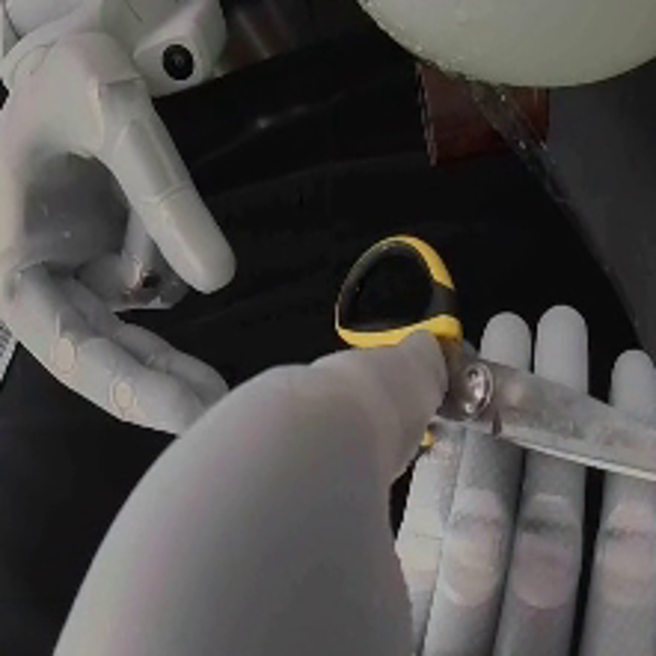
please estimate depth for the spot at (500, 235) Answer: It's roughly 70.7 cm from the lens.
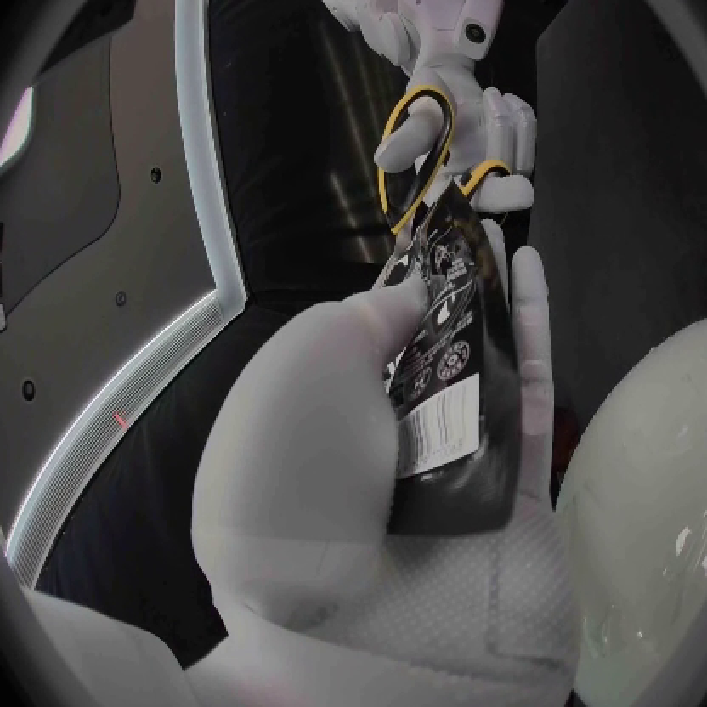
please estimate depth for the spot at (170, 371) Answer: It's roughly 110.1 cm from the lens.
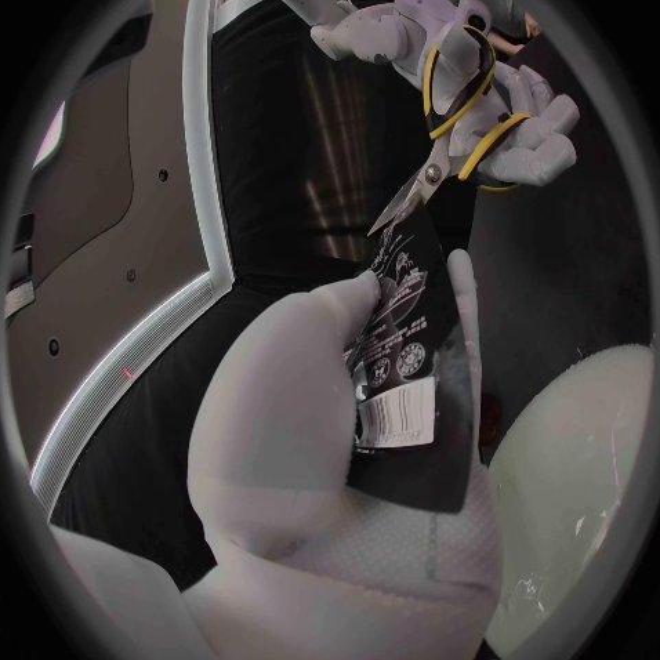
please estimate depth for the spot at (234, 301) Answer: It's roughly 133.2 cm from the lens.
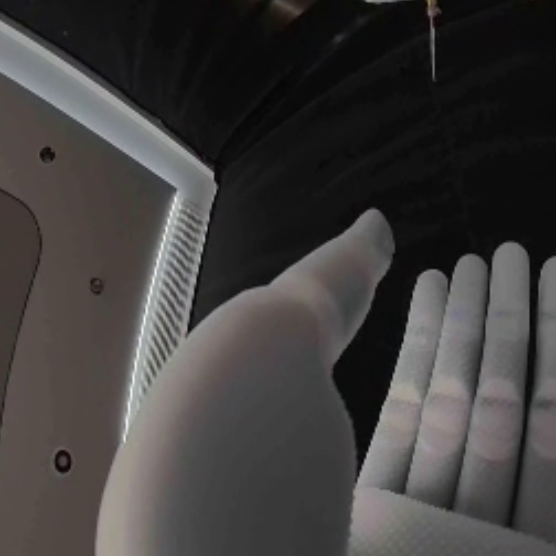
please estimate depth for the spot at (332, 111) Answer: It's roughly 104.0 cm from the lens.
